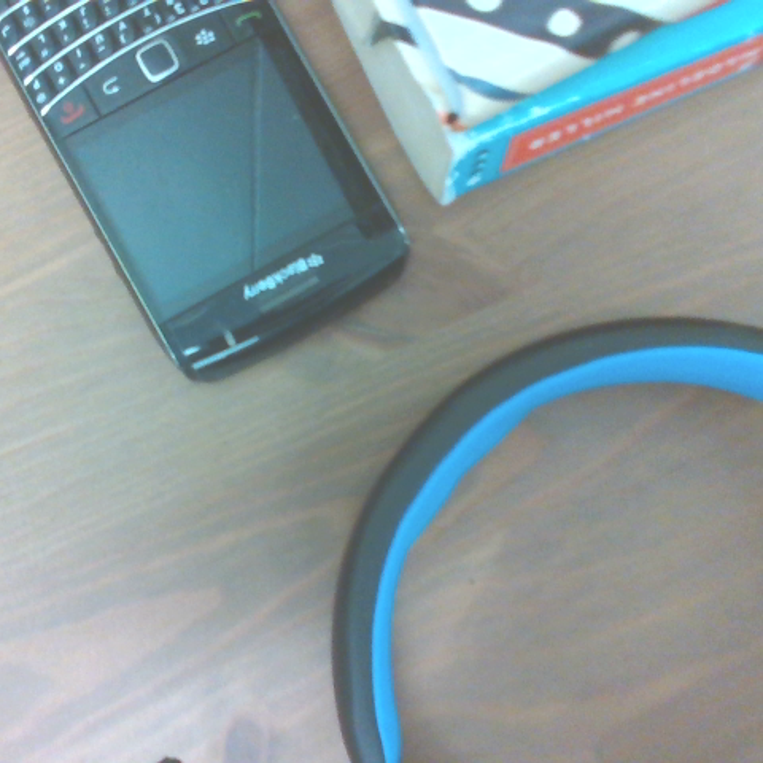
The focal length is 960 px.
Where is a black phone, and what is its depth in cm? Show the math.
Position in the image: (209, 177)
Edge pixels: (81, 198), (310, 68)
Apparent span = √((310 − 81)² + (198 − 68)²) = 263 px
Physical span ≈ 5.7 cm
Distance from the camera = focal length × physical span / apparent span = 960 × 5.7 / 263 = 20.8 cm
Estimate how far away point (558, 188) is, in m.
0.221
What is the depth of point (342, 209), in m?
0.207
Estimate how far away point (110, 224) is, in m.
0.206
